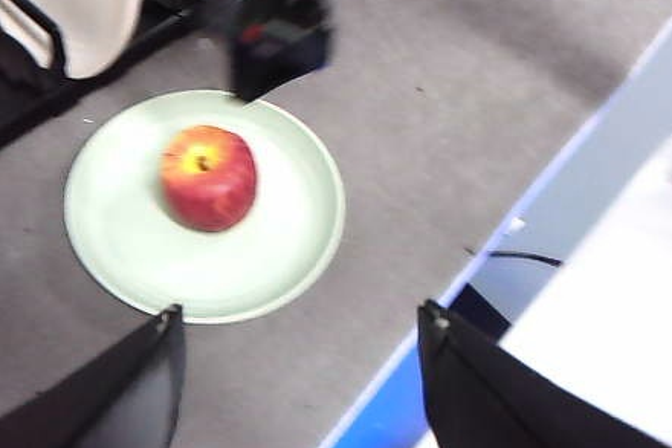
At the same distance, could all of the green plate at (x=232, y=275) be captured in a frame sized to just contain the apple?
no
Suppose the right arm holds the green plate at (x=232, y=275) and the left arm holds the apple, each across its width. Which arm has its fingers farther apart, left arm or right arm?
right arm
